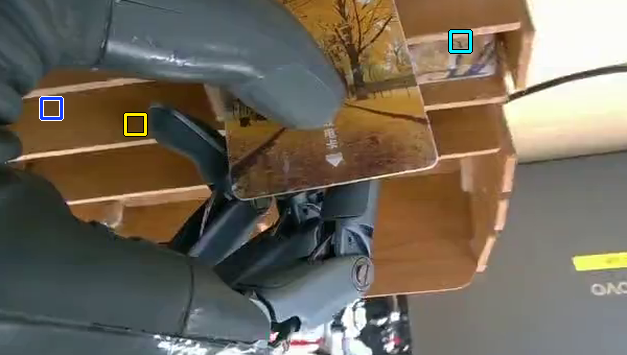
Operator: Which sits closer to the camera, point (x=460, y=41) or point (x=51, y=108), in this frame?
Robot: Point (x=460, y=41).
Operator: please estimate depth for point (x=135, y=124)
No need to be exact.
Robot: It's 153 millimeters away.
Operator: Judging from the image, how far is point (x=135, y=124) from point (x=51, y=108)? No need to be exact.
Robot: 33 millimeters
